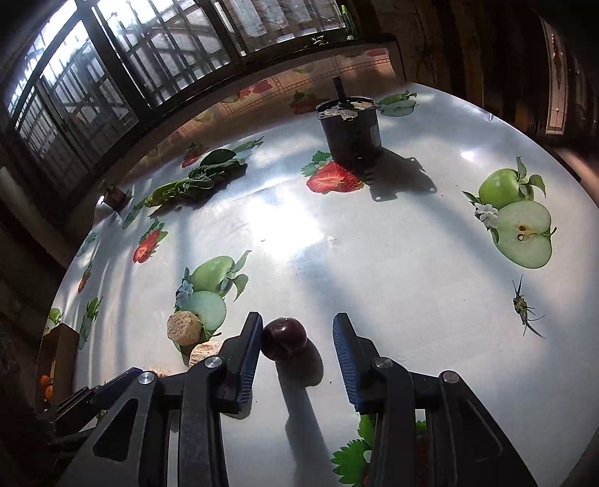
1. the camera and the dark plum at 283,337 less than 0.2 m apart?
yes
2. Report the depth value at the spot at 178,353. (in metres) A rough figure will do. Just the number.
0.15
3. Calculate the distance from the black motor at 350,127 to the dark plum at 283,337. (in metres) A rough figure will do. Just the number.
0.18
